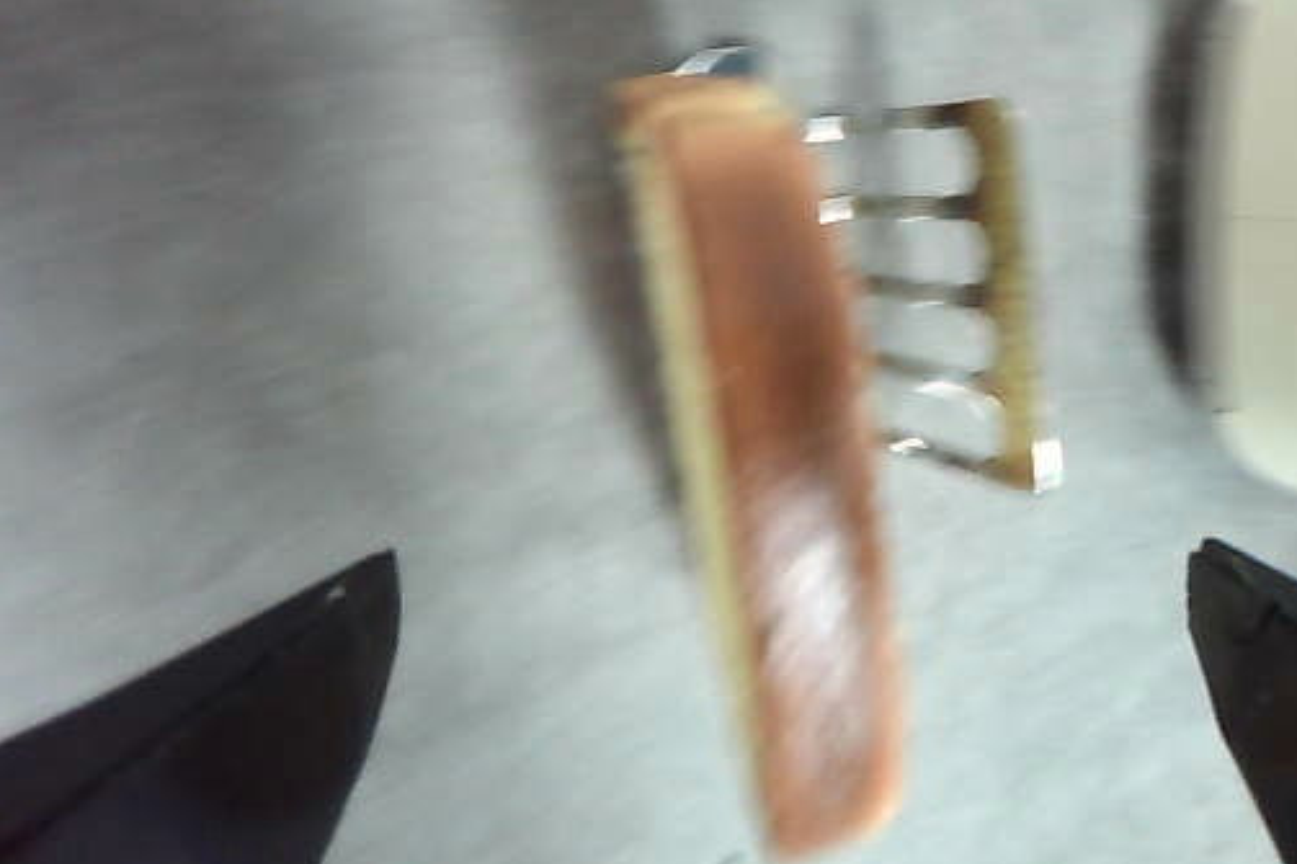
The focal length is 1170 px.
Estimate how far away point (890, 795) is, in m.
0.145
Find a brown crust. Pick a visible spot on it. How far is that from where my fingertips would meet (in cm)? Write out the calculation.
Where the fingertips would meet: pixel (807, 628), depth ~ 12.3 cm
Brown crust: pixel (774, 300), depth ~ 12.9 cm
Forward = object depth - fingertip depth = 12.9 - 12.3 = 0.6 cm
Right of the fingertips ~ -0.4 cm
Down from the fingertips ~ -3.5 cm
Straight-line distance = sqrt(forward**2 + right**2 + down**2) = sqrt(0.6**2 + (-0.4)**2 + (-3.5)**2) = 3.6 cm
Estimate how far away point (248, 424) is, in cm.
23.9
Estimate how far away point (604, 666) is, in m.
0.273
